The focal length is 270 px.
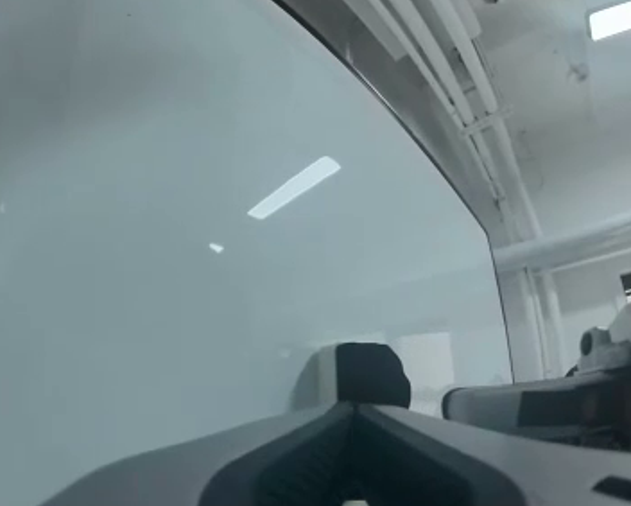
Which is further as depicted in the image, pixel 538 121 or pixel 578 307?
pixel 538 121

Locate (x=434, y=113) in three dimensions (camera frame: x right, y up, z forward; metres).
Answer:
(1.089, 1.341, 2.265)

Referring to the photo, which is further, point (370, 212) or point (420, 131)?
point (420, 131)

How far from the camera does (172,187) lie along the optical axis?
0.17 metres

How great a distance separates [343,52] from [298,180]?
138.2 cm

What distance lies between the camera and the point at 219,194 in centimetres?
18.7

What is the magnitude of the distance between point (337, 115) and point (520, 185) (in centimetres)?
238.3

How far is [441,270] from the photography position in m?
0.43

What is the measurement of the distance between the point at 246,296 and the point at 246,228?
4.9 centimetres

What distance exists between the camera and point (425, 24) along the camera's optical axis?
109.2 centimetres

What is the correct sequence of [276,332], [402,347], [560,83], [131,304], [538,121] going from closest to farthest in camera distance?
[131,304], [276,332], [402,347], [560,83], [538,121]

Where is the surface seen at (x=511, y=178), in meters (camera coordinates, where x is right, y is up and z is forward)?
(1.711, 0.694, 1.990)

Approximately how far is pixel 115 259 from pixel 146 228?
2.5cm

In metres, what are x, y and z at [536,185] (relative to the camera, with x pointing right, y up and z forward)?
(2.118, 0.699, 2.086)

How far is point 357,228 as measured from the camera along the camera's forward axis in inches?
11.38

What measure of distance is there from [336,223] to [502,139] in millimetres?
2151

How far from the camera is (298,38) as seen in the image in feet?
1.07

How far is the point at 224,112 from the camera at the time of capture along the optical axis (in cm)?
20.9

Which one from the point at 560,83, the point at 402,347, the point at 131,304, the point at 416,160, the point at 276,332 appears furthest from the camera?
the point at 560,83

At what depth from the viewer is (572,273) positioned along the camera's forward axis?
178.4 centimetres

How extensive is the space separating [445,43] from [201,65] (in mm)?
1763

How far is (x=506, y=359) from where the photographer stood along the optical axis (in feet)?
2.25

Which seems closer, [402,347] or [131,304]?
[131,304]
